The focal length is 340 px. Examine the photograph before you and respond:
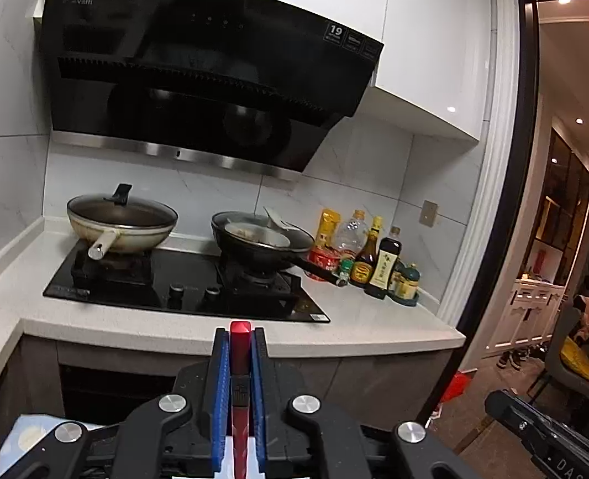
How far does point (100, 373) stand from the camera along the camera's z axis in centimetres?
64.0

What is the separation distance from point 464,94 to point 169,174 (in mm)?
1098

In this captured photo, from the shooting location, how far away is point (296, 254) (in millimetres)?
928

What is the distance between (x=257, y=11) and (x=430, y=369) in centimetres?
121.2

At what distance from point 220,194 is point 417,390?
3.339 ft

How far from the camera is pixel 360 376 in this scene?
93.6 centimetres

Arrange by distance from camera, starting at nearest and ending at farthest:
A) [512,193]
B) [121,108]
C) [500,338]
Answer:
[121,108] → [512,193] → [500,338]

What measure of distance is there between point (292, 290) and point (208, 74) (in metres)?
0.663

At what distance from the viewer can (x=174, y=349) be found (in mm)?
671

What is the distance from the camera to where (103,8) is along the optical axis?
1.883 ft

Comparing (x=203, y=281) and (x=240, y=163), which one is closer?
(x=203, y=281)

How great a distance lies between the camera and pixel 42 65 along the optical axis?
26.71 inches

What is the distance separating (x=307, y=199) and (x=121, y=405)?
99.1 cm

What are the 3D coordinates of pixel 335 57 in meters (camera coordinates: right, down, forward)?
(0.126, -0.483, 0.819)

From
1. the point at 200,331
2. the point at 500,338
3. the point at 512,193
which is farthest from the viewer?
the point at 500,338

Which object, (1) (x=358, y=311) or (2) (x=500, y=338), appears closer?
(1) (x=358, y=311)

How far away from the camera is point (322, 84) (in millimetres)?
865

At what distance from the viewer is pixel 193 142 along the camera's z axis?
1042 millimetres

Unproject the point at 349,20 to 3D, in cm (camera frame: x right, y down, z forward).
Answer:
(17.5, -59.8, 79.3)

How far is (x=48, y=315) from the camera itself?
1.851 feet

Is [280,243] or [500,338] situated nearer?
[280,243]

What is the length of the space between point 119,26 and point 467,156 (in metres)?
1.217

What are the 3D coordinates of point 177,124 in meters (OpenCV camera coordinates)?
(-0.356, -0.363, 0.977)
